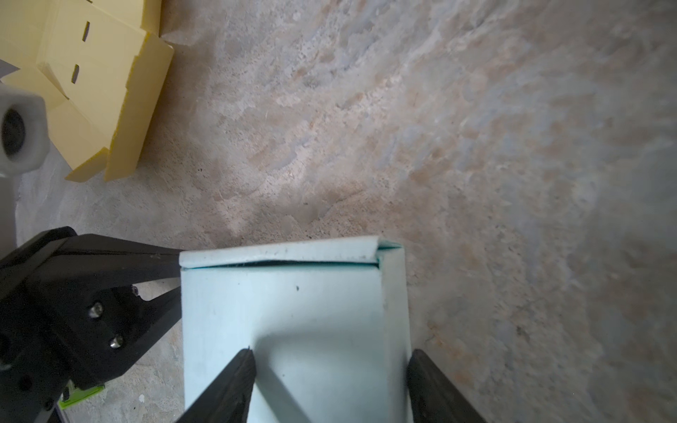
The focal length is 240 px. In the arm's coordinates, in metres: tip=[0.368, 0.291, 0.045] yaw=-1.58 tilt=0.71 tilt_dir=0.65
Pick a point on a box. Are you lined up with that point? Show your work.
Box: at (293, 322)
Where the gripper would land if lowered straight down: (323, 363)
Offset right in the image ≈ -0.005 m
Offset up in the image ≈ 0.018 m
Image right, in the arm's axes = (cos(yaw), sin(yaw)) = (cos(-1.58), sin(-1.58)) = (-0.009, -1.000)
Image up, in the arm's axes = (-sin(yaw), cos(yaw)) = (1.000, -0.009)
Move = offset right × image right + offset up × image up = -0.005 × (-0.009, -1.000) + 0.018 × (1.000, -0.009) = (0.018, 0.005) m
Goal = tip + move = (0.368, 0.291) + (0.018, 0.005) = (0.386, 0.296) m
Length of the move = √(0.018² + 0.005²) = 0.019 m
Lined up (within 0.02 m)? 0.019 < 0.02, so yes
